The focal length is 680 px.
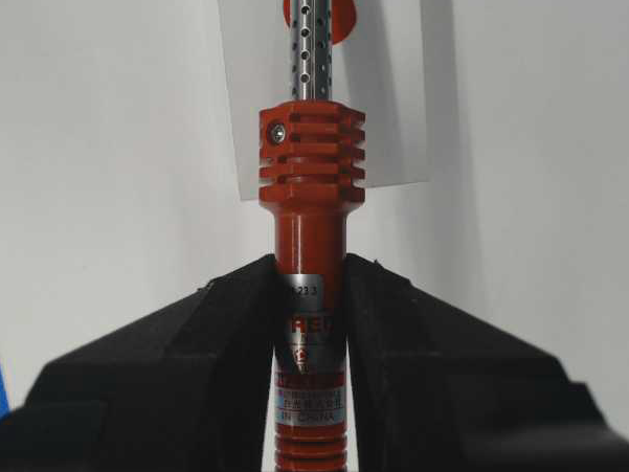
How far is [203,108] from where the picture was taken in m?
0.21

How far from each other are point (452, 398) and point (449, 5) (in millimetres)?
160

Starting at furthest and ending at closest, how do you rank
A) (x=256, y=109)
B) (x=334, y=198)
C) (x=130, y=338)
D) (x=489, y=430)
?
(x=256, y=109), (x=334, y=198), (x=130, y=338), (x=489, y=430)

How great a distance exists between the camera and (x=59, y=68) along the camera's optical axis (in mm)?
203

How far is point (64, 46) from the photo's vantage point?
0.663ft

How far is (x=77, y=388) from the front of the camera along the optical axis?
77 millimetres

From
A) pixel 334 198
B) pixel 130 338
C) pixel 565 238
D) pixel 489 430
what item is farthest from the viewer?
pixel 565 238

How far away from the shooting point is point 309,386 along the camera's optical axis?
14.7 centimetres

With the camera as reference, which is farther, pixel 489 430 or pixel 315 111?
pixel 315 111

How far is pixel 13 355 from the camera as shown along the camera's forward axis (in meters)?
0.22

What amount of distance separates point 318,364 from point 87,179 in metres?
0.10

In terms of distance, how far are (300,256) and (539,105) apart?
108 mm

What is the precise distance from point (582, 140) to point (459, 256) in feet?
0.17

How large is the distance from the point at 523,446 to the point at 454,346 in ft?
0.07

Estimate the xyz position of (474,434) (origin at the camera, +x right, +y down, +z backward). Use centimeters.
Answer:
(1.7, 2.1, -7.0)

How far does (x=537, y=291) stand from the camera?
0.23m

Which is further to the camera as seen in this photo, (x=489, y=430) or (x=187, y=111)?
(x=187, y=111)

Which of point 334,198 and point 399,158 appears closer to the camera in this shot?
point 334,198

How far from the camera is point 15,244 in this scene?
21.2cm

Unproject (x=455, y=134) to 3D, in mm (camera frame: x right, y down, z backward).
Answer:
(44, -32, -214)

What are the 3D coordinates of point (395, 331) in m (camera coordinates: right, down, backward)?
(0.011, 0.013, -0.095)

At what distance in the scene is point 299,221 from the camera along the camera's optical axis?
15.0cm

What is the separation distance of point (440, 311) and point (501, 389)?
0.091 feet
